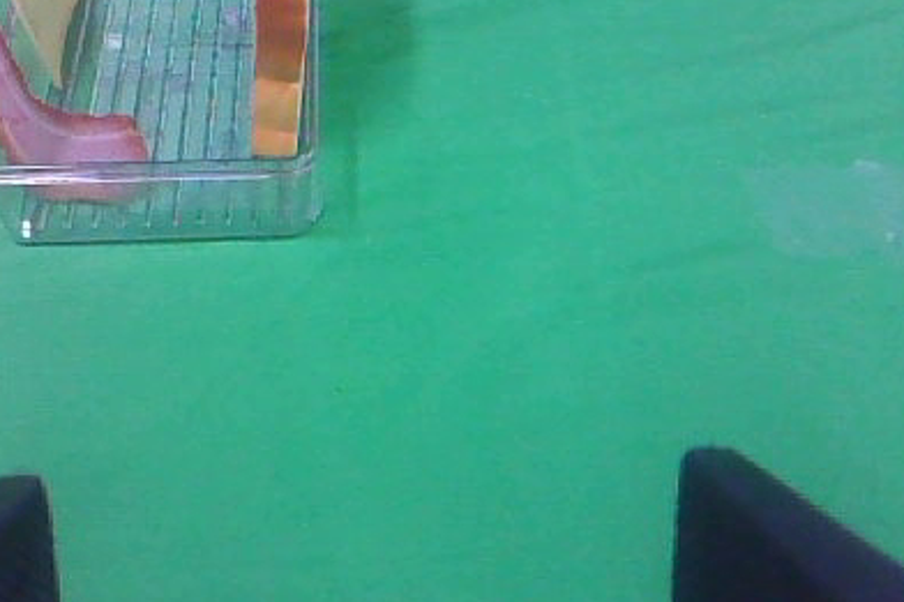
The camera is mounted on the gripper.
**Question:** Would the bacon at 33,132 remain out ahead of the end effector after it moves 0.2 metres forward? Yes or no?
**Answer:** yes

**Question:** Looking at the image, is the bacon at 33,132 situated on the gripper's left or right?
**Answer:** Easy: left.

